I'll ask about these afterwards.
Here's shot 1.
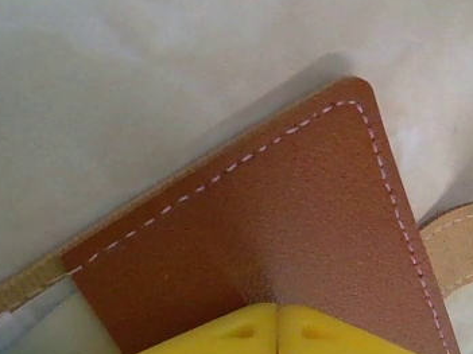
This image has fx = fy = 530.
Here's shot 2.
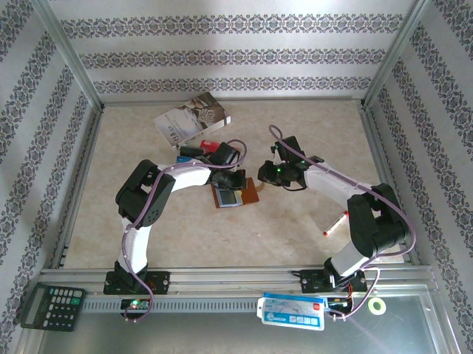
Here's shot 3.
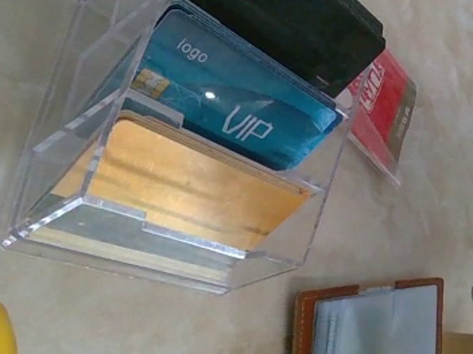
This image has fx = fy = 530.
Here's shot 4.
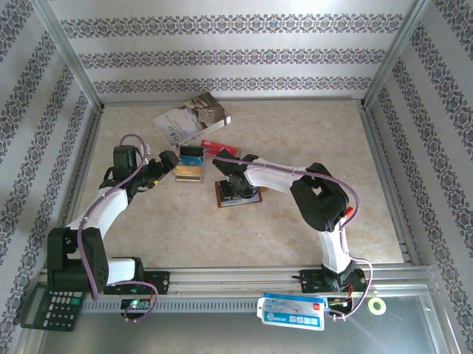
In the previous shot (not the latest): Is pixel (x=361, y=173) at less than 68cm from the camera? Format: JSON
{"value": true}

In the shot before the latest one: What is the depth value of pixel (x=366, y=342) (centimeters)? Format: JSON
{"value_cm": 30.4}

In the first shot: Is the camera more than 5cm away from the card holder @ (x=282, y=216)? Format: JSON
{"value": true}

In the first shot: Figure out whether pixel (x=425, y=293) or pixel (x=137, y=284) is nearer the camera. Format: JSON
{"value": "pixel (x=137, y=284)"}

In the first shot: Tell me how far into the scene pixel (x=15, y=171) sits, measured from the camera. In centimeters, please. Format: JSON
{"value_cm": 7.3}

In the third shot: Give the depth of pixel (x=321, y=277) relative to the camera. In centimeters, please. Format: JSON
{"value_cm": 29.7}

